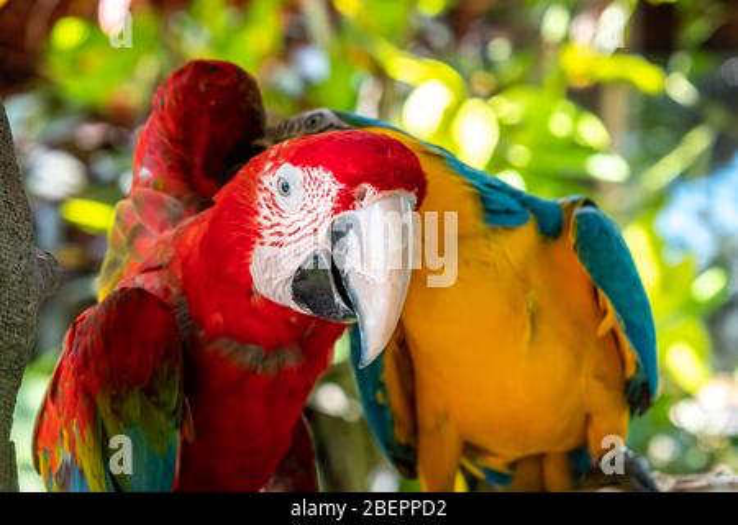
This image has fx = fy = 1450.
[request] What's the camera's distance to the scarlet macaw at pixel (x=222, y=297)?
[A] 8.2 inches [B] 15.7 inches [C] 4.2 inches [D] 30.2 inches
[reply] [D] 30.2 inches
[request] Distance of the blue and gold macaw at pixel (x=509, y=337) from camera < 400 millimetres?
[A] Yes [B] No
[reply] [B] No
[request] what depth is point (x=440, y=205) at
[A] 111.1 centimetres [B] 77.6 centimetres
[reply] [B] 77.6 centimetres
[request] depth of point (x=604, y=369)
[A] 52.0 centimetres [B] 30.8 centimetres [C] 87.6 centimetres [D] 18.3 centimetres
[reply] [C] 87.6 centimetres
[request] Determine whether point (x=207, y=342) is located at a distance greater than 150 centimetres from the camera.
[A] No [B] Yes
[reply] [A] No
